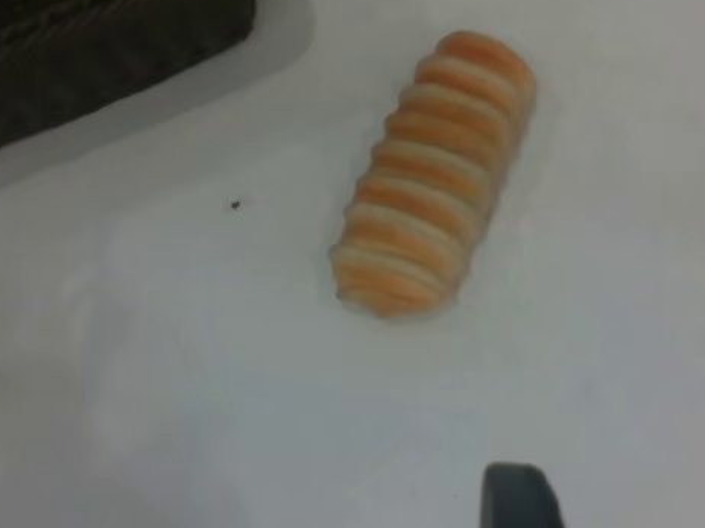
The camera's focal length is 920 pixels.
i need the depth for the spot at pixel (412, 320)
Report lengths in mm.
451
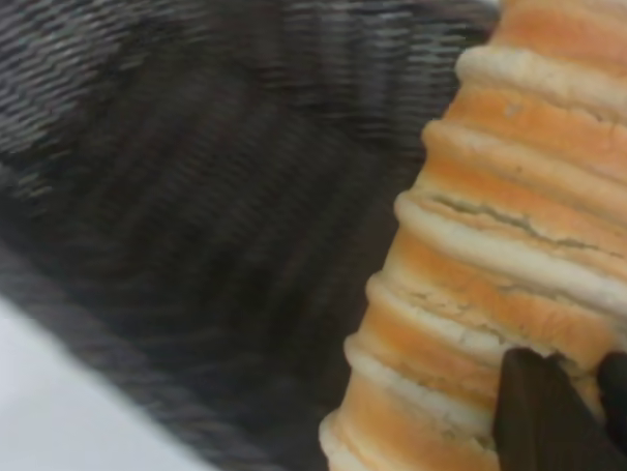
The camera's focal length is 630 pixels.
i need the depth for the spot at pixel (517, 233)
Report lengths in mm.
120
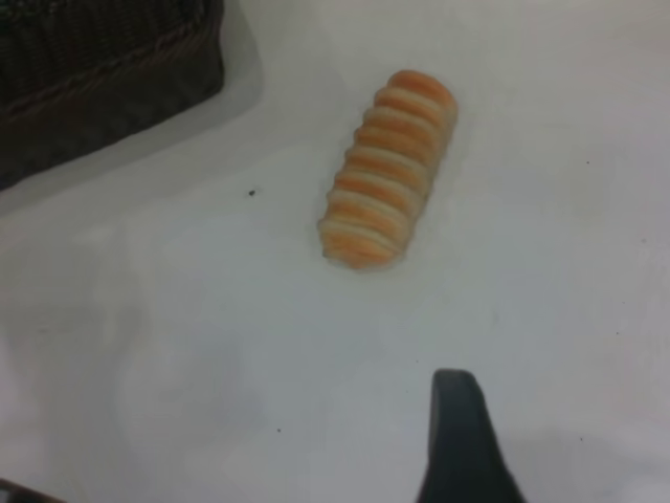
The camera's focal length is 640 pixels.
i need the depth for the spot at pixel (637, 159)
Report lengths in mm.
447
